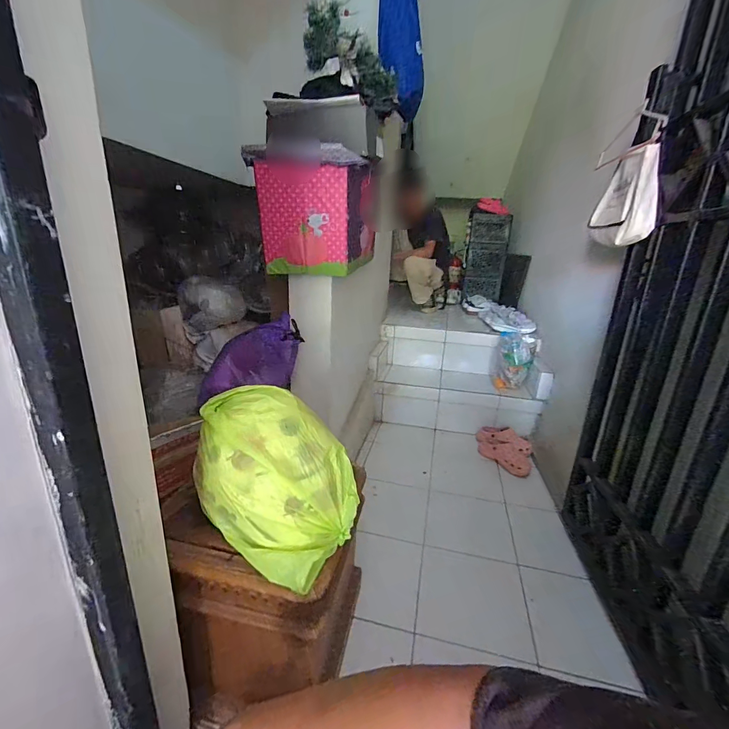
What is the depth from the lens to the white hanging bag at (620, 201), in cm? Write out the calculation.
Edge pixels: (660, 143), (607, 247)
True size parallel to the image plane ≈ 26.8 cm
Apparent size = √((660 − 607)² + (247 − 143)²) = 117 px
Focal length ≈ 360 px
Distance = focal length × true size / apparent size = 360 × 26.8 / 117 = 82.5 cm
